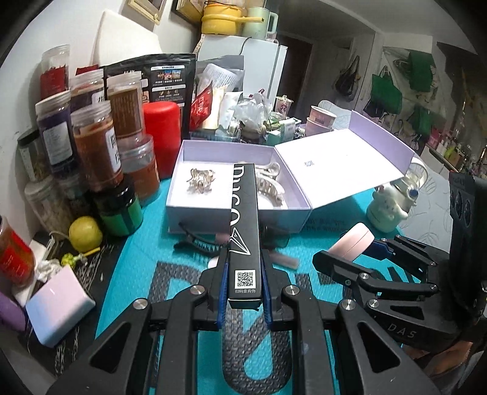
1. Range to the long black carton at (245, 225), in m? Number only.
0.118
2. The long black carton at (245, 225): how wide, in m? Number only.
0.017
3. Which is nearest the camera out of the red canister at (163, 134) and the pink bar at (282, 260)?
pink bar
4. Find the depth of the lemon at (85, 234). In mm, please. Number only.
193
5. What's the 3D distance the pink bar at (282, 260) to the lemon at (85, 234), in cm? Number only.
29.0
